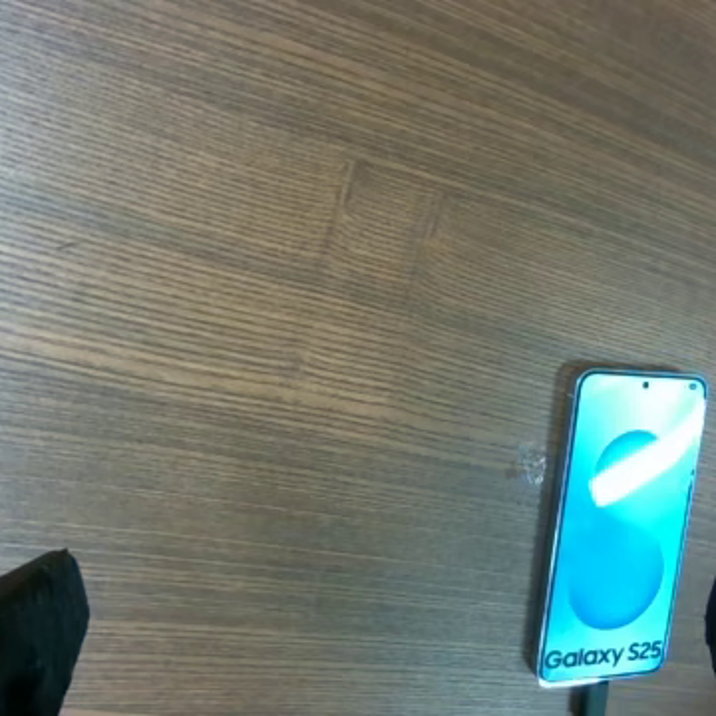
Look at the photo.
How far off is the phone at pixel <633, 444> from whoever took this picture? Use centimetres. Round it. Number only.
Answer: 29
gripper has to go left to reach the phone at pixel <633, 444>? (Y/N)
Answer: N
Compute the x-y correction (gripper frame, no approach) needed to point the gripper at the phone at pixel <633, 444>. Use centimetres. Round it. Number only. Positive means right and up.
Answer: 10, -9
